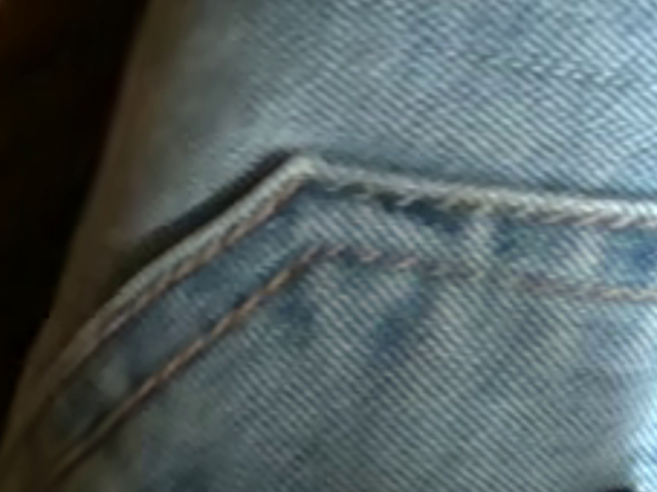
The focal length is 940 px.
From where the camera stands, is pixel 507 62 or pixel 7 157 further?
pixel 7 157

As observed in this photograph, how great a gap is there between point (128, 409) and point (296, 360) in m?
0.015

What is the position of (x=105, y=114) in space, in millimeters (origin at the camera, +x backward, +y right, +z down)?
(-101, -25, -15)

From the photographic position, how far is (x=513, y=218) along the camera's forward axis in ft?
0.258

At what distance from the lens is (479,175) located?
0.253 feet

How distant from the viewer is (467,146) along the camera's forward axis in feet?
0.250

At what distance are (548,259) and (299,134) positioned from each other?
2.3 centimetres

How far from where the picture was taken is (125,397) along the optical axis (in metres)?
0.079

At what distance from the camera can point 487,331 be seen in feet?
0.266

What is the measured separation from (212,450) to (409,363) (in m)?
0.018

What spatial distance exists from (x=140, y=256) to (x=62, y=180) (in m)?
0.030

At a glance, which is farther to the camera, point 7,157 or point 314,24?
point 7,157

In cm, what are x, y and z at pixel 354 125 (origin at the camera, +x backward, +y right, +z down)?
(-7.4, 0.2, -0.9)

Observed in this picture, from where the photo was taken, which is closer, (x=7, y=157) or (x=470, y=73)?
(x=470, y=73)

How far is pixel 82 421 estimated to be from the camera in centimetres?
8.1

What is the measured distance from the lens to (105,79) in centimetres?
9.9

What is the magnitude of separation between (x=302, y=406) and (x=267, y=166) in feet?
0.067

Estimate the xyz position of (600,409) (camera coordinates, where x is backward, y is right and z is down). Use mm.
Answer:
(-88, 23, 14)

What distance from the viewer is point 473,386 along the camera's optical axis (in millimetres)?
82

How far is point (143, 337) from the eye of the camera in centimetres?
7.8
